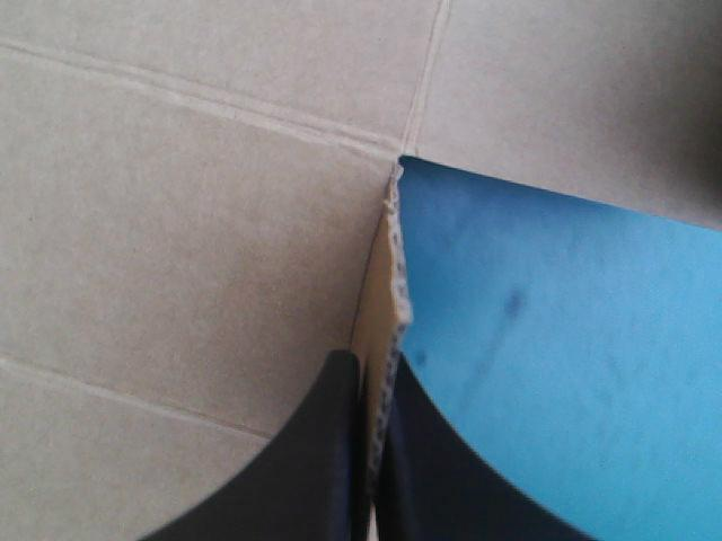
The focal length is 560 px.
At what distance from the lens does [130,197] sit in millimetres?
192

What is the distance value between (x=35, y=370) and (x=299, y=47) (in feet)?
0.48

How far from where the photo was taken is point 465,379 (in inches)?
7.93

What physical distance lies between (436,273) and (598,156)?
68 millimetres

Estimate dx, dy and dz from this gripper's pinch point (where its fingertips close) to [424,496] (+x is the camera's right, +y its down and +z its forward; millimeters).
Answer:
(7, -1, -54)

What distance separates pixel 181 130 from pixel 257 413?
0.338 feet

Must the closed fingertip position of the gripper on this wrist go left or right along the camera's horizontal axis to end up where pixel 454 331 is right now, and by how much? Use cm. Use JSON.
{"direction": "right", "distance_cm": 3.2}

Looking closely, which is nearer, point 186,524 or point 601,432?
point 186,524

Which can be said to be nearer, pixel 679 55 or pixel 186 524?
pixel 186 524

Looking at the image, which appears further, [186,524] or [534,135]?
[534,135]

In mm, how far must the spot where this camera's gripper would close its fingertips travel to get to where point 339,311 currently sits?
75

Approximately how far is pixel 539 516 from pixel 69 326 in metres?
0.18

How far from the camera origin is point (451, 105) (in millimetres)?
189

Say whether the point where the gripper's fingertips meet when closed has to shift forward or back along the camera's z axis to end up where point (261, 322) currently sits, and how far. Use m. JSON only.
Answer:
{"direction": "forward", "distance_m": 0.075}

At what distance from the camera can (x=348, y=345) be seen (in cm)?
19.7

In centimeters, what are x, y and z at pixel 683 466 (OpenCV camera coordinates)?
(11.8, 8.1, 20.5)

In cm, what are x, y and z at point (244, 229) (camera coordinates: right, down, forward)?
(-4.0, -0.5, 19.3)

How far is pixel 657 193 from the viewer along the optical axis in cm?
19.2

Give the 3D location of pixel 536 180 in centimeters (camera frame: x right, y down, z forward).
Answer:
(6.1, -2.2, 19.2)

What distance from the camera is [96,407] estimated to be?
0.20m

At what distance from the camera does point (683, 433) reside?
0.20 metres

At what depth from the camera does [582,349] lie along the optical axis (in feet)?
0.66

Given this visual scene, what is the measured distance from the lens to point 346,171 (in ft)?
0.63

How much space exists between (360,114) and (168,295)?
0.09m

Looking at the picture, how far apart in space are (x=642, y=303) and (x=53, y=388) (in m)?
0.21
